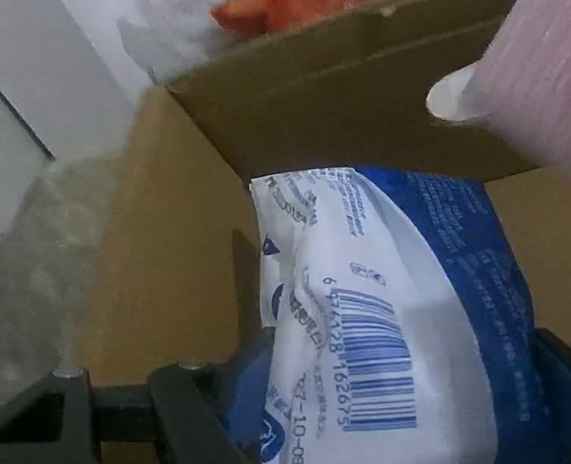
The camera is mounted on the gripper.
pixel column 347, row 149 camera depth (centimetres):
25.3
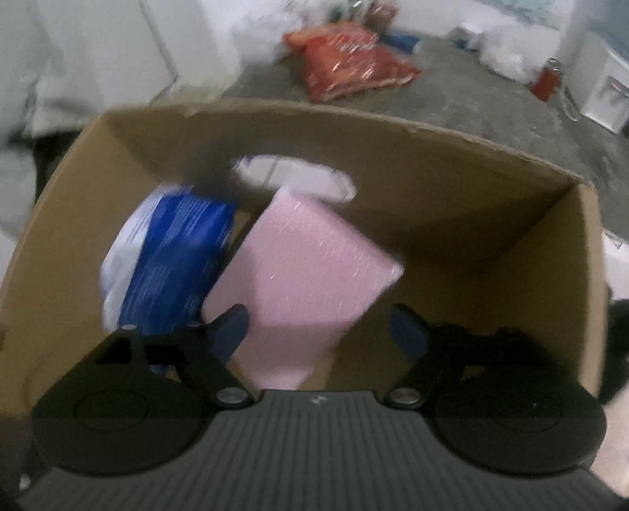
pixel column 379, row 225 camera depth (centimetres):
18.0
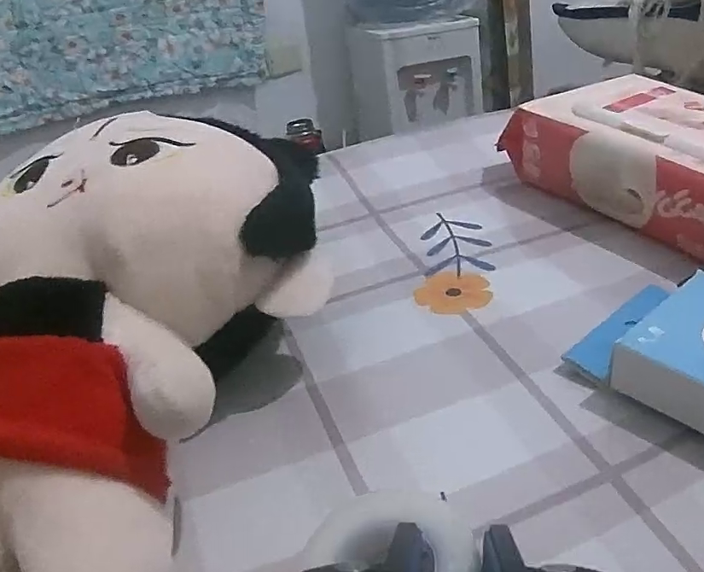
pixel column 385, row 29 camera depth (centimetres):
145.4
